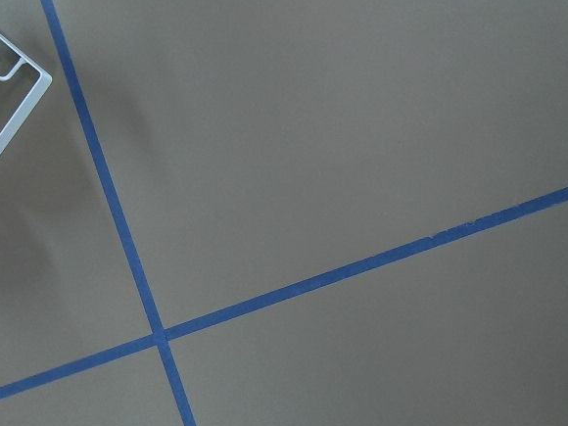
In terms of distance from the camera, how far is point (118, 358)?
385mm

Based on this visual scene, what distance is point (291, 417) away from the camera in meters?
0.365

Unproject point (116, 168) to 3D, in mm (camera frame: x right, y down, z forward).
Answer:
(-141, -37, 387)

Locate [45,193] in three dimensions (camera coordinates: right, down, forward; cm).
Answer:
(-20.4, -1.7, 39.5)

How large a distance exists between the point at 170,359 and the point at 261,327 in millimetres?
82

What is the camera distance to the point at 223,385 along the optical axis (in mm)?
373

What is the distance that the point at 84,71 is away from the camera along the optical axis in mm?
392

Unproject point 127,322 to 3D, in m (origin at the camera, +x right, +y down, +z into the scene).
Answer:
(-0.130, 0.092, 0.384)

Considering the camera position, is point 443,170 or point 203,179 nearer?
point 443,170

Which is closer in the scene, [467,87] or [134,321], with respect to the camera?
[467,87]

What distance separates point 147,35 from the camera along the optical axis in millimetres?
384

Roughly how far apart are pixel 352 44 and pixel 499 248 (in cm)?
19.6

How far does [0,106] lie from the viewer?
1.310 feet

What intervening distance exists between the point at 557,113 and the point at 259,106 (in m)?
0.231

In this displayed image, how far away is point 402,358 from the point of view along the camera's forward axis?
0.354m

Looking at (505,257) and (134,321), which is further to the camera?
(134,321)

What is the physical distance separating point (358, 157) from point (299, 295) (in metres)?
0.120

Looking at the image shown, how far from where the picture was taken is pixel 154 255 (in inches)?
15.04

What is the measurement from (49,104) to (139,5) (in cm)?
11.4

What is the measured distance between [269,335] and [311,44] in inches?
9.32

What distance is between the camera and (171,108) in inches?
15.00
